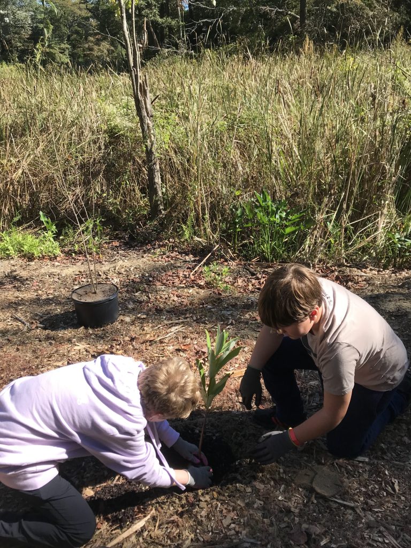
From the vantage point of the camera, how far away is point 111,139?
216 inches

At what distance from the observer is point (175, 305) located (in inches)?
136

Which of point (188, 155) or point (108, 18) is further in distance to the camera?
point (108, 18)

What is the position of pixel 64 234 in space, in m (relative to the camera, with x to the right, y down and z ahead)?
(-1.81, -0.50, 5.20)

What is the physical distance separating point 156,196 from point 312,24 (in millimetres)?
6202

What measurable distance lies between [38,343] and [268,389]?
5.80 feet

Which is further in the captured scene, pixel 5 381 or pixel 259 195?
pixel 259 195

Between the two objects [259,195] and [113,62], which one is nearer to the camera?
[259,195]

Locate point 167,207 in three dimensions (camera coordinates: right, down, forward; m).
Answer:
(-0.47, -0.82, 5.04)

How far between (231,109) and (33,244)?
2.95 metres

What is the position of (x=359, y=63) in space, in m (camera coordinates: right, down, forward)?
(1.83, -2.50, 4.81)

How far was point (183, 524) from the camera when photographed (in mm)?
1705

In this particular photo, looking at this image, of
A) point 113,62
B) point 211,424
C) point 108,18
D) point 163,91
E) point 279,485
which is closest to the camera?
point 279,485

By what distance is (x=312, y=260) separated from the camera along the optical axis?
409 cm

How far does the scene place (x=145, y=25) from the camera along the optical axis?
400 cm

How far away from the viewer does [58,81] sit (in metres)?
6.20

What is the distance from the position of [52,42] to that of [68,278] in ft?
62.0

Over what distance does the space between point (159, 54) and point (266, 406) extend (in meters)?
7.00

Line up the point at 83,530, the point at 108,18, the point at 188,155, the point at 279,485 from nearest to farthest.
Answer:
the point at 83,530 < the point at 279,485 < the point at 188,155 < the point at 108,18

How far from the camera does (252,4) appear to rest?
403 inches

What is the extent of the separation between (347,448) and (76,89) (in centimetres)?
596

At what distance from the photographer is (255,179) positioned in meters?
4.57

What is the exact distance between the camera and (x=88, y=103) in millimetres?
5707
